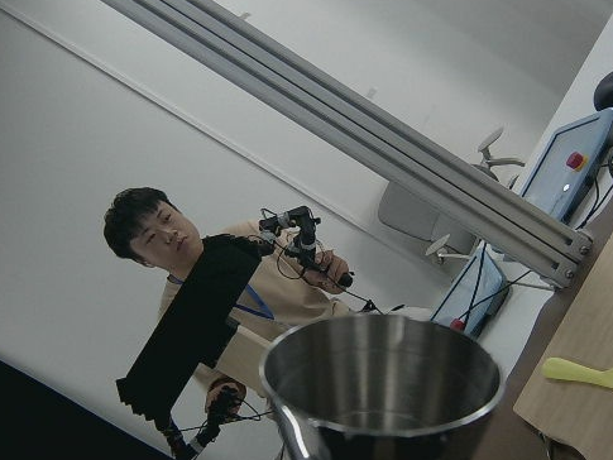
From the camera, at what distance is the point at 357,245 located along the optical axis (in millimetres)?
2625

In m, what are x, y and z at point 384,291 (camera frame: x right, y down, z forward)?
(0.352, 0.276, 2.623)

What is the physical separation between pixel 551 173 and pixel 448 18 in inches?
71.67

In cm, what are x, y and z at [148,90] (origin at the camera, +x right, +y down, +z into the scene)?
(-68.3, -60.4, 259.4)

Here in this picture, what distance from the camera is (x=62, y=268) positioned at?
8.267ft

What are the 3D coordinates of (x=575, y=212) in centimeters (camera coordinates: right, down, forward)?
(46.5, -3.0, 100.0)

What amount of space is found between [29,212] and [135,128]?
22.35 inches

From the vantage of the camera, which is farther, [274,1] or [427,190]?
[274,1]

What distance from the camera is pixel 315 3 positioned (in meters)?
2.677

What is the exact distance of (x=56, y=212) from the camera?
99.68 inches

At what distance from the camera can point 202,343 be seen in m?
1.264

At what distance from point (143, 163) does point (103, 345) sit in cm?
79.4

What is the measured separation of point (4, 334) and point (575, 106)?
231.2cm

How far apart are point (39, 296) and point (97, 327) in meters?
0.273

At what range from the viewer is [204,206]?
2589mm

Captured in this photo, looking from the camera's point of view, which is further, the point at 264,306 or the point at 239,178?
the point at 239,178

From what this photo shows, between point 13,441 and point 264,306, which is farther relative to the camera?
point 13,441

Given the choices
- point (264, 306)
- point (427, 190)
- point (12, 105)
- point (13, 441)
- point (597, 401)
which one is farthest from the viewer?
point (12, 105)

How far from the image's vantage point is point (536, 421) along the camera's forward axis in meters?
0.551

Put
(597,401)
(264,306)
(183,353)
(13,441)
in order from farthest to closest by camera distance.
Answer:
(13,441), (264,306), (183,353), (597,401)

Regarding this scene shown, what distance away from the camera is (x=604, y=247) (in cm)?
63.4

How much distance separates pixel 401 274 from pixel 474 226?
198.8 centimetres

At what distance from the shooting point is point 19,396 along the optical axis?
2.403 m
